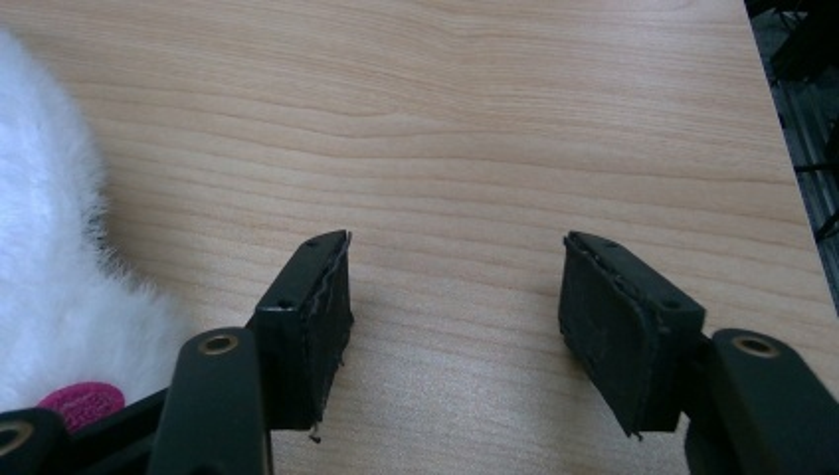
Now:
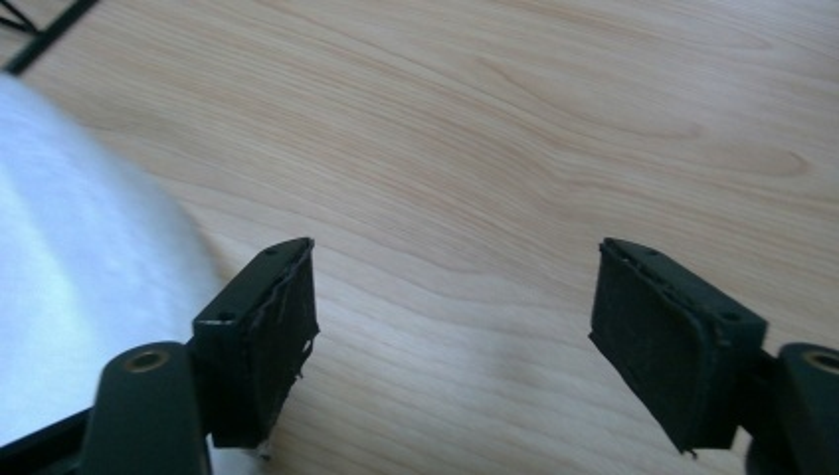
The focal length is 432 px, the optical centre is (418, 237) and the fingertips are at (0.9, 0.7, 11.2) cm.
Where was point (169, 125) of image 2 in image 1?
[50, 39]
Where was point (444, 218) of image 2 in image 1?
[344, 77]
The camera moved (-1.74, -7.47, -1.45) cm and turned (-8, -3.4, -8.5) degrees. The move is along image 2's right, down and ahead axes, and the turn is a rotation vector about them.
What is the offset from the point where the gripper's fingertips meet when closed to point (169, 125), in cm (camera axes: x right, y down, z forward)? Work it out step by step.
In image 1: (50, 39)
Lens distortion: small
Without the rotation = (50, 39) rotated by (8, 3.4, 8.5) degrees = (102, -82)
Disparity in y = -82 - 125 = -207 px
Pixels from centre = -82 - 237 = -319 px
Depth = (focal length * move down - pixels from centre * move ahead) / disparity = (432 * (-7.47) - (-319) * (-1.45)) / (-207) = (-3227.04 - 462.55) / (-207) = -3689.59 / (-207) = 17.8 cm
Right of the camera = (x - centre x) * depth / focal length = (169 - 418) * 17.8 / 432 = -10.3 cm
Down from the camera = (y - centre y) * depth / focal length = (125 - 237) * 17.8 / 432 = -4.6 cm
Offset = (right, down, depth) - fingertips = (-10.3, -4.6, 17.8) - (0.9, 0.7, 11.2) = (-11.2, -5.3, 6.6) cm
Would the fingertips close on that exact spot? no
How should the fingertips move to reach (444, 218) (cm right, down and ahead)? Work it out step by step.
In image 1: (344, 77)
Lens distortion: small
Without the rotation = (344, 77) rotated by (8, 3.4, 8.5) degrees = (397, -2)
Disparity in y = -2 - 218 = -220 px
Pixels from centre = -2 - 237 = -239 px
Depth = (focal length * move down - pixels from centre * move ahead) / disparity = (432 * (-7.47) - (-239) * (-1.45)) / (-220) = (-3227.04 - 346.55) / (-220) = -3573.59 / (-220) = 16.2 cm
Right of the camera = (x - centre x) * depth / focal length = (444 - 418) * 16.2 / 432 = 1.0 cm
Down from the camera = (y - centre y) * depth / focal length = (218 - 237) * 16.2 / 432 = -0.7 cm
Offset = (right, down, depth) - fingertips = (1.0, -0.7, 16.2) - (0.9, 0.7, 11.2) = (0.1, -1.4, 5.0) cm
Would the fingertips close on that exact spot? no
